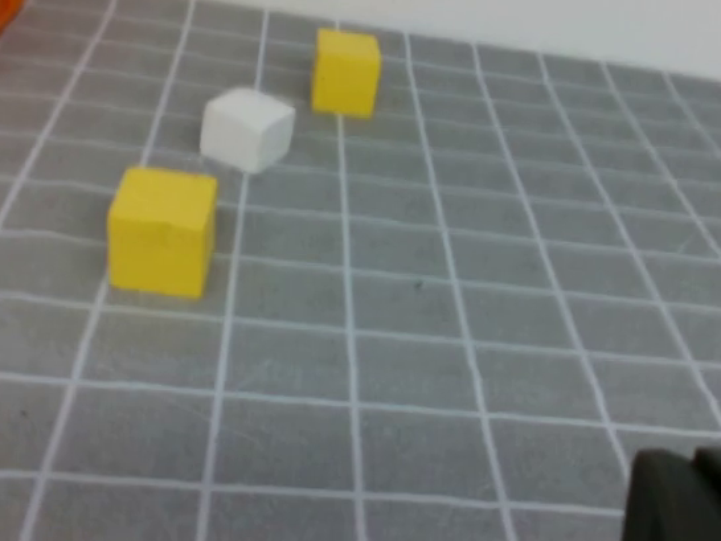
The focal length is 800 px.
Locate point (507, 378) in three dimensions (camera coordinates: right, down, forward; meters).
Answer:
(0.059, 0.044, 0.320)

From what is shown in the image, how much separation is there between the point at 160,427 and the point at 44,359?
52mm

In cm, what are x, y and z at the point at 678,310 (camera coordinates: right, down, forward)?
(14.9, 1.9, 37.8)

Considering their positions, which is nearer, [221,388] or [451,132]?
[221,388]

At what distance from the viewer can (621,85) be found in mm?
586

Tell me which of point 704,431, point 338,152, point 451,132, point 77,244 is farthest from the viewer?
point 451,132

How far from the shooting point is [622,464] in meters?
0.295

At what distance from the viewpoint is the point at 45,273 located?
32.1cm

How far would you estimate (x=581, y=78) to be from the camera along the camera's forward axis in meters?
0.584

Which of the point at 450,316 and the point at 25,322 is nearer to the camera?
the point at 25,322

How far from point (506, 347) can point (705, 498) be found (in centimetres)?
23.9

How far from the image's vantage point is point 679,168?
0.497m

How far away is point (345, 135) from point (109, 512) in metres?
0.267

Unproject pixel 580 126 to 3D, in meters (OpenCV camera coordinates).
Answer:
(0.141, -0.093, 0.519)

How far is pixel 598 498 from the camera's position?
11.04 inches

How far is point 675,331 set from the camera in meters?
0.365

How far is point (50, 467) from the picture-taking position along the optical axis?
25.2cm

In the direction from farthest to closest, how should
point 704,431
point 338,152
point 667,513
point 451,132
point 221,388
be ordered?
point 451,132 → point 338,152 → point 704,431 → point 221,388 → point 667,513

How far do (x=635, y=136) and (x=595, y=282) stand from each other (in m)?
0.177

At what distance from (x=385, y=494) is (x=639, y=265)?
205 mm

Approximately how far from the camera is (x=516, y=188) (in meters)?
0.442

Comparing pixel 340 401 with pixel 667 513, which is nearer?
pixel 667 513

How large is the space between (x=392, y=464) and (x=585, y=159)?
277 millimetres
